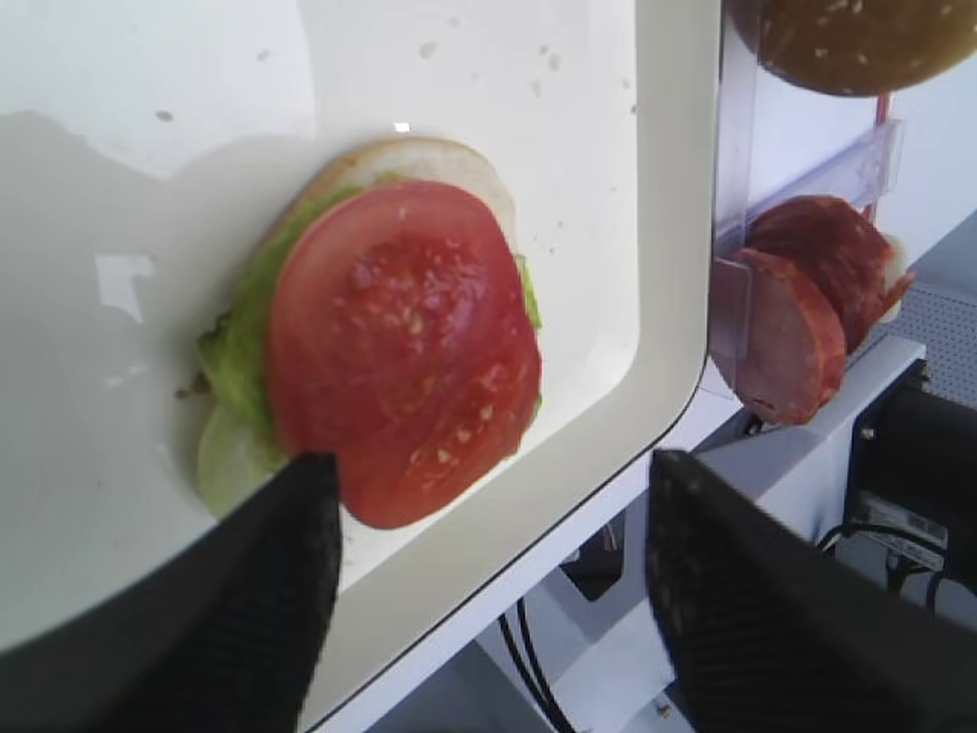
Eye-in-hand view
distance from fingertips to the red tomato slice:
4.1 cm
